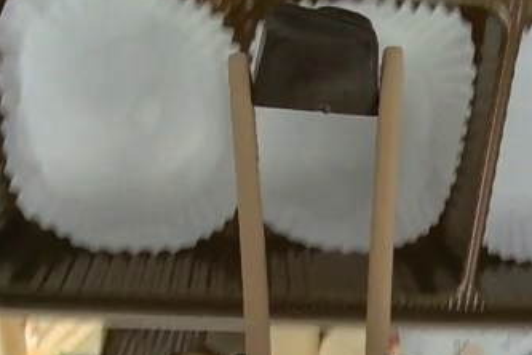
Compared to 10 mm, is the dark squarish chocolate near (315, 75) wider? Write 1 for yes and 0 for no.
1

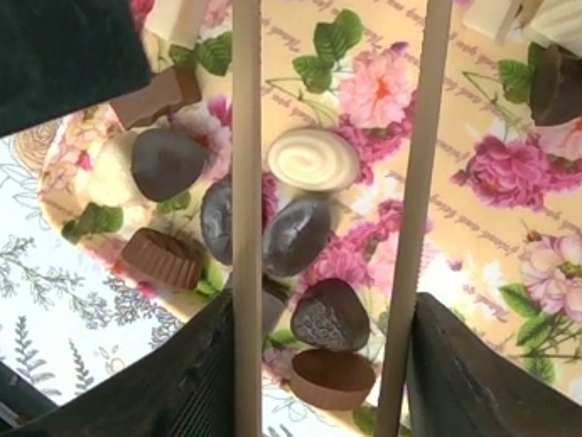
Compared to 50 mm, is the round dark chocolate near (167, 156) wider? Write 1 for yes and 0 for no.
0

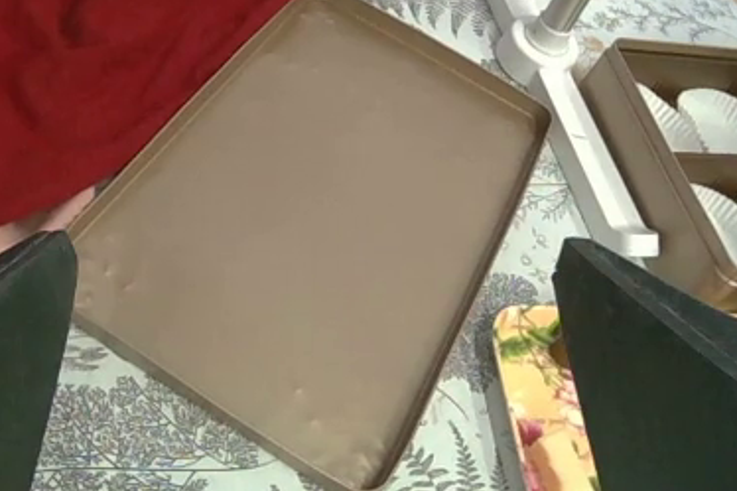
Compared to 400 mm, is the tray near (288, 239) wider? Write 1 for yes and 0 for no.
0

